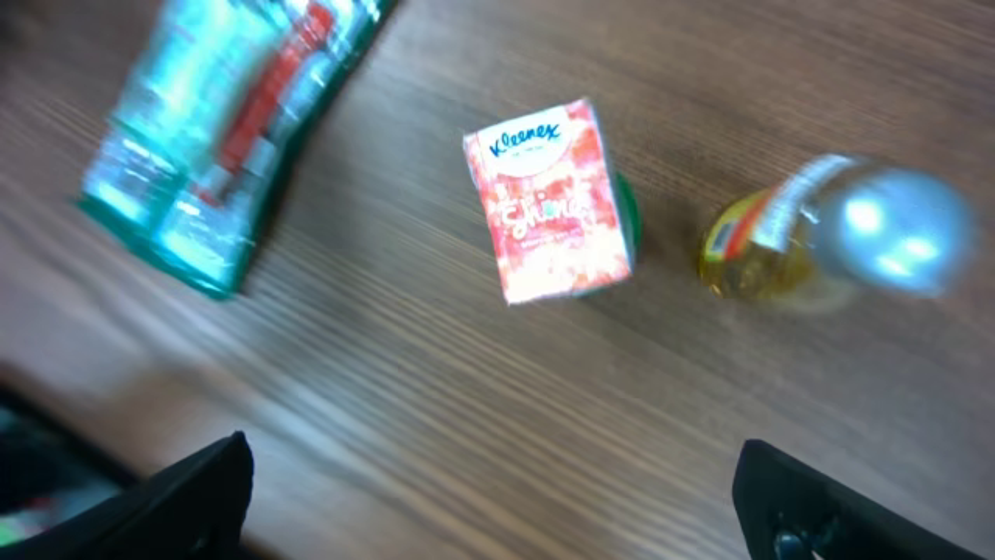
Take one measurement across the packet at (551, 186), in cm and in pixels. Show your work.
True size ≈ 7.4 cm
Opposite edges: (532, 116), (582, 294)
Apparent size = √((582 - 532)² + (294 - 116)²) = 185 px
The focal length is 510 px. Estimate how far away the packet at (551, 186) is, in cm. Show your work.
Depth = focal length × true size / apparent size = 510 × 7.4 / 185 = 20.4 cm
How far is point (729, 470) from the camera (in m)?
0.295
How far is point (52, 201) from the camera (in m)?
0.394
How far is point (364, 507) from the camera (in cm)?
34.7
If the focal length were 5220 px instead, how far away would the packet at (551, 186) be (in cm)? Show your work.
Depth = focal length × true size / apparent size = 5220 × 7.4 / 185 = 208.8 cm
